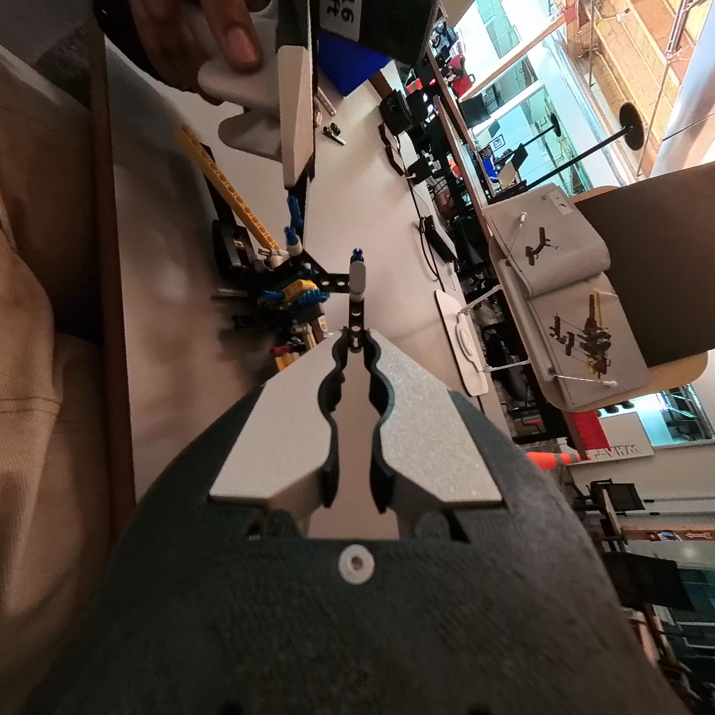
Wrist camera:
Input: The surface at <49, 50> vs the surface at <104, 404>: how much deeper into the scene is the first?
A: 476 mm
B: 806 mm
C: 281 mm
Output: A
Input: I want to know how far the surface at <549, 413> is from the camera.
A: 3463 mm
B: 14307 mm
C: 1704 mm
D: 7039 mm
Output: C
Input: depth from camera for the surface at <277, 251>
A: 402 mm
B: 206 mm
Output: B
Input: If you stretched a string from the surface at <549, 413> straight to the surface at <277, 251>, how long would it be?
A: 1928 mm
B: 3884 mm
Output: A
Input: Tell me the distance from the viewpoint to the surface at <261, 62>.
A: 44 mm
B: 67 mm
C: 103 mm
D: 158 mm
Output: D
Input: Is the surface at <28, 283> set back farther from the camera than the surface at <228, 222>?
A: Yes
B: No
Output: B
